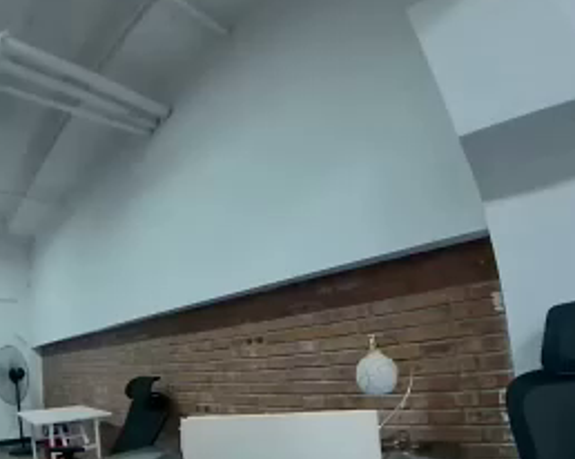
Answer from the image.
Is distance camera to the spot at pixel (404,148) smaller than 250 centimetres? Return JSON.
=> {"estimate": true}
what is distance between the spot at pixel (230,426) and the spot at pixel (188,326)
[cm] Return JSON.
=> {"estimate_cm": 202.3}
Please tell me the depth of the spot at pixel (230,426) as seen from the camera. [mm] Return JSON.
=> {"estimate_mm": 81}
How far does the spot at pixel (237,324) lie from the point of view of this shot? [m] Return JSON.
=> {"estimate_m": 1.668}
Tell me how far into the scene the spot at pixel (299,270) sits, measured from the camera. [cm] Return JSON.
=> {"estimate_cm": 131.5}
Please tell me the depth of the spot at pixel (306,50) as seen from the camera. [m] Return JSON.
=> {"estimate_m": 1.569}
